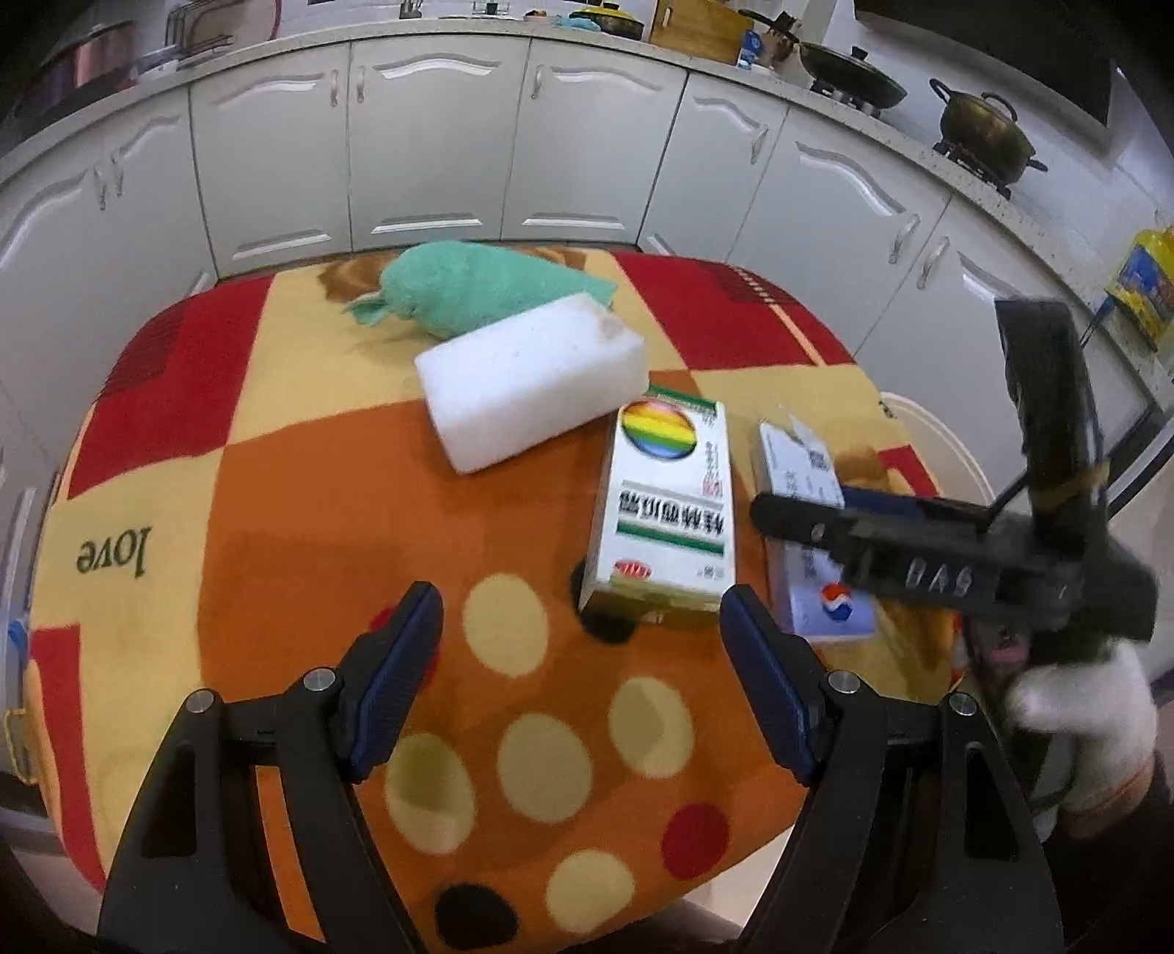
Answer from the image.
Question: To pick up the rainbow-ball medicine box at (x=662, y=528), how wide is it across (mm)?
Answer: In reality, the rainbow-ball medicine box at (x=662, y=528) is 53mm wide.

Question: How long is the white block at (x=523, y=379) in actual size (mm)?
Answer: Taking its longest dimension, the white block at (x=523, y=379) measures about 87mm.

